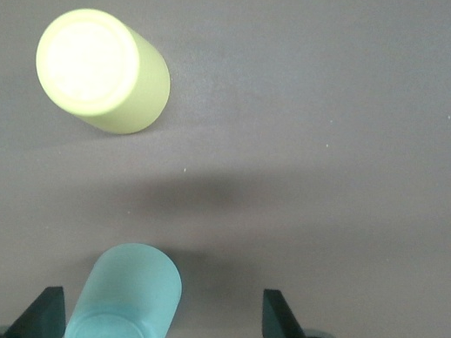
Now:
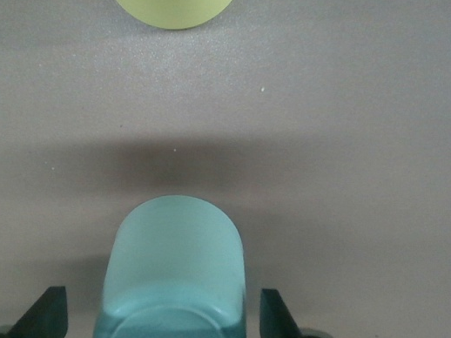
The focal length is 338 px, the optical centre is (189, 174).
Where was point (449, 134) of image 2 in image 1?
[317, 194]
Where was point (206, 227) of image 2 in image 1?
[145, 265]
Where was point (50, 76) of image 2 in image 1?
[44, 166]
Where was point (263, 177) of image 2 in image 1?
[190, 228]
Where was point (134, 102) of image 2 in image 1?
[100, 181]
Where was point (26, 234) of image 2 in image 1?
[28, 274]
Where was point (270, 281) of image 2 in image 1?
[202, 303]
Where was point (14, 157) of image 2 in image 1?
[20, 220]
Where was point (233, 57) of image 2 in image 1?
[164, 150]
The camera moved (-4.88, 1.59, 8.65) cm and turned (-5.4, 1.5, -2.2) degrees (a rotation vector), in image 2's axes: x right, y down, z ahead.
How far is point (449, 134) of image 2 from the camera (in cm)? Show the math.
Same point in image 1: (317, 194)
Lens distortion: small
With the camera's turn undone = (317, 194) rotated by (5.4, -1.5, 2.2) degrees = (307, 167)
Disparity in x = 307 - 449 = -142 px
Pixels from centre = 307 - 189 = 118 px
Depth = (focal length * move right - pixels from centre * move ahead) / disparity = (338 * (-4.88) - 118 * 8.65) / (-142) = (-1649.44 - 1020.7) / (-142) = -2670.14 / (-142) = 18.8 cm
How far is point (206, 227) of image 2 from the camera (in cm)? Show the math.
Same point in image 1: (145, 265)
Lens distortion: small
With the camera's turn undone = (145, 265) rotated by (5.4, -1.5, 2.2) degrees = (134, 230)
Disparity in x = 134 - 206 = -72 px
Pixels from centre = 134 - 189 = -55 px
Depth = (focal length * move right - pixels from centre * move ahead) / disparity = (338 * (-4.88) - (-55) * 8.65) / (-72) = (-1649.44 - (-475.75)) / (-72) = -1173.69 / (-72) = 16.3 cm
